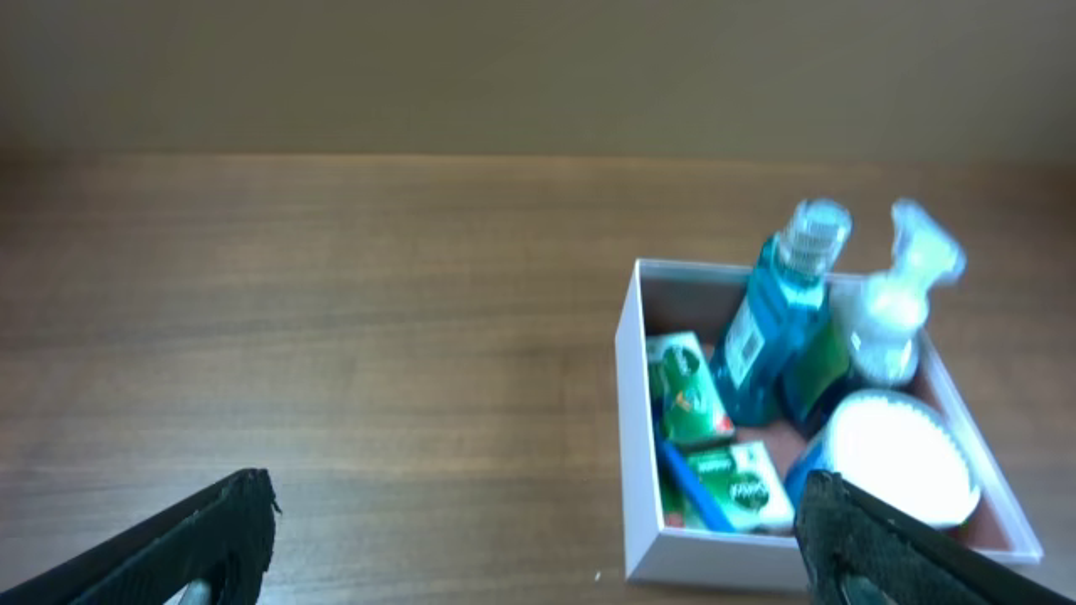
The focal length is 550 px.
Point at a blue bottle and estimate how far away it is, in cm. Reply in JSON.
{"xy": [779, 320], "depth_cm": 33.3}
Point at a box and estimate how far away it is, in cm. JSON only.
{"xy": [685, 294], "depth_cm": 40.5}
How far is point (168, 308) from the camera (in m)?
0.46
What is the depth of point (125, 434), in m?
0.38
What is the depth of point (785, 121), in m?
0.61
